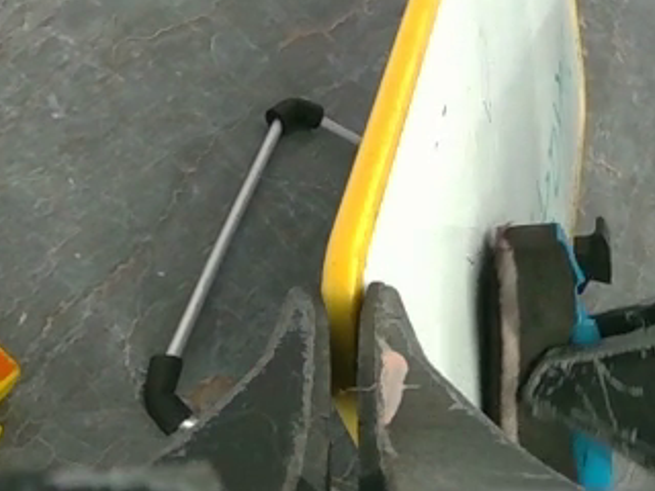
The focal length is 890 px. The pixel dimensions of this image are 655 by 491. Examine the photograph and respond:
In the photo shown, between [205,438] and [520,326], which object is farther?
[520,326]

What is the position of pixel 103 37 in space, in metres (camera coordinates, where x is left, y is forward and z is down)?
(0.088, 0.350, -0.082)

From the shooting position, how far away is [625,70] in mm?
530

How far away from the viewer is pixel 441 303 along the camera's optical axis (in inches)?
7.28

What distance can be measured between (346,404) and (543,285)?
0.126 meters

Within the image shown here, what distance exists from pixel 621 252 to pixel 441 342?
0.291 metres

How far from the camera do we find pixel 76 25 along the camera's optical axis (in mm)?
346

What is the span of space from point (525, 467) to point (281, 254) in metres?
0.267

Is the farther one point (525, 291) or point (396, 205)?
point (525, 291)

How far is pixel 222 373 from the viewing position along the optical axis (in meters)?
0.309

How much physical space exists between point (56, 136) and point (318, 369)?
237 millimetres

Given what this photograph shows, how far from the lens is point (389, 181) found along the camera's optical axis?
0.506ft

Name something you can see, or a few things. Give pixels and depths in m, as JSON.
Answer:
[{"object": "eraser", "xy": [529, 322], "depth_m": 0.212}]

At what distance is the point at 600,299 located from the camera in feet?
1.383

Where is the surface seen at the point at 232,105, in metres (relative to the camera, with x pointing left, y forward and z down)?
(0.039, 0.366, -0.058)

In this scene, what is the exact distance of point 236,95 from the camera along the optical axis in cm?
36.9

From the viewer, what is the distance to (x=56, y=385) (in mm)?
280

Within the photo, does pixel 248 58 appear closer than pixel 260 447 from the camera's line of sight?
No
